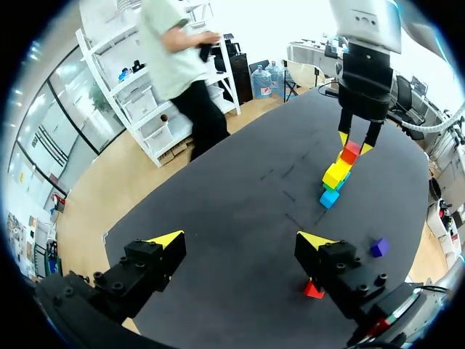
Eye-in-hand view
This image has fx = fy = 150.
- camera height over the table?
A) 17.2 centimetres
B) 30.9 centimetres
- B) 30.9 centimetres
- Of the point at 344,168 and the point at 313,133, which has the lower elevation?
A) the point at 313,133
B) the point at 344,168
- A) the point at 313,133
